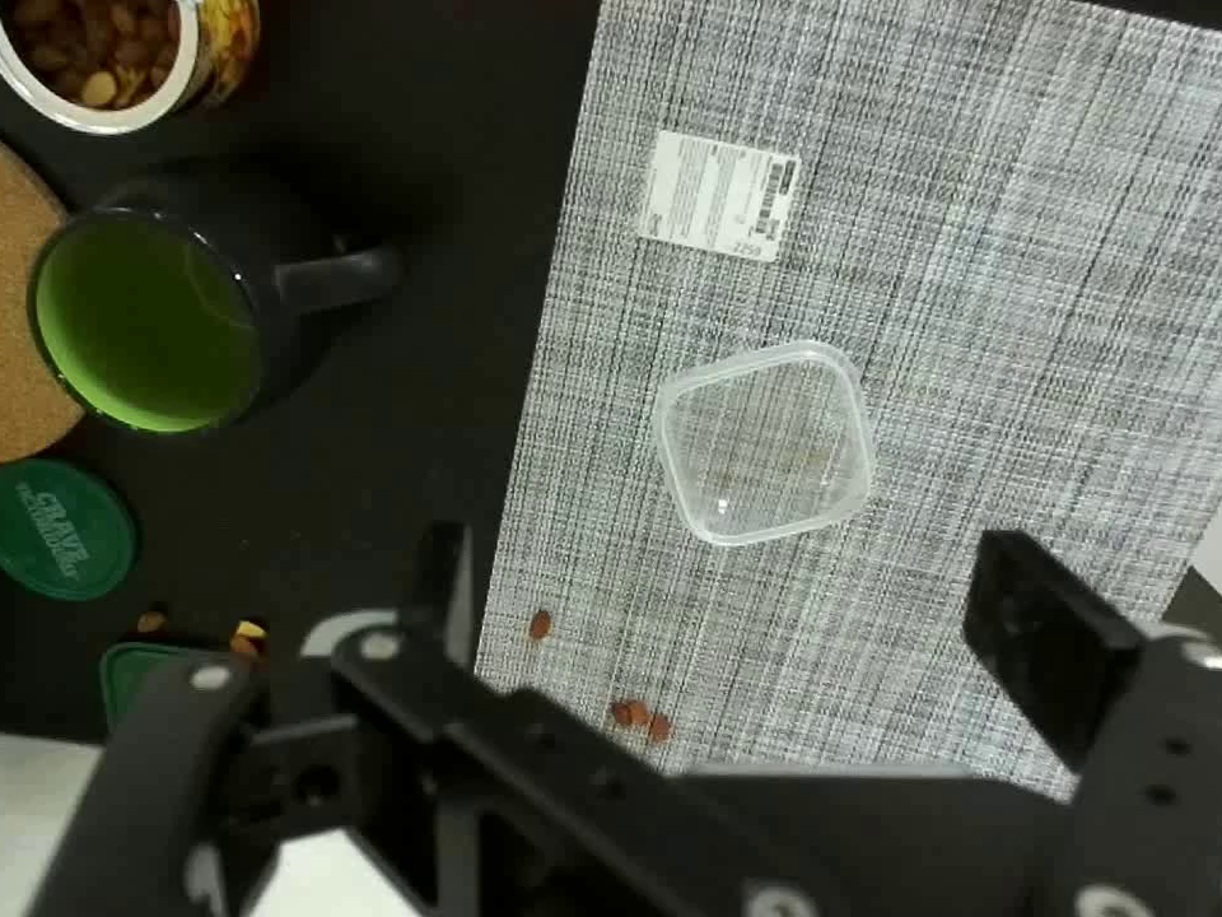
(1) For a two-finger grasp, how wide is the dark mug?
Solution: 11.5 cm
(2) Tell me the distance between the camera and the dark mug.
Solution: 36.3 cm
